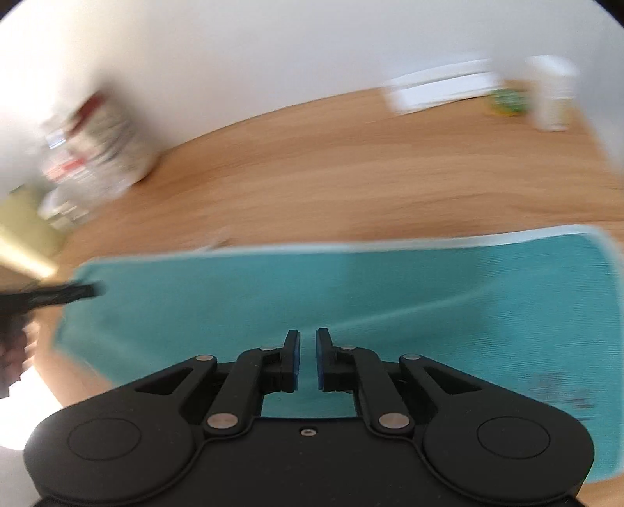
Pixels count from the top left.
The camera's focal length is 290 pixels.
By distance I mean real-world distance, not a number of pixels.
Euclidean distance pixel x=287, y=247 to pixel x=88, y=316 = 33cm
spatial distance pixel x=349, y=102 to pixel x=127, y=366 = 40cm
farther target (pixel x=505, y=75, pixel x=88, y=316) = Pixel x=88, y=316
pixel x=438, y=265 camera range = 19cm
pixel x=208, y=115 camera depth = 37cm
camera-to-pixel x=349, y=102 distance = 31cm
